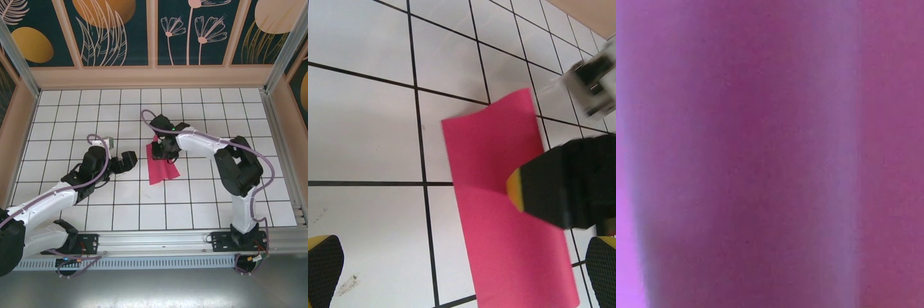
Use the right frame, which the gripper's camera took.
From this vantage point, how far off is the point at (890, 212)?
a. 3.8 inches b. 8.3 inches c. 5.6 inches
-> a
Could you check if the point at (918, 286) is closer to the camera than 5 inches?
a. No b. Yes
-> b
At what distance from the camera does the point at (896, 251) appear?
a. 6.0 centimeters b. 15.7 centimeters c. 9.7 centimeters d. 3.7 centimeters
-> c
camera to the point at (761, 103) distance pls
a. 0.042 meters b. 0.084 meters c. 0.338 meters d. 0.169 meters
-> a
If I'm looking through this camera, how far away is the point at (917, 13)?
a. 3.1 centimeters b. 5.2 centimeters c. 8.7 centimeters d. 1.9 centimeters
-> c
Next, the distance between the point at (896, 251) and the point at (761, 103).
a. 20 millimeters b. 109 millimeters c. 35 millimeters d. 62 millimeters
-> d
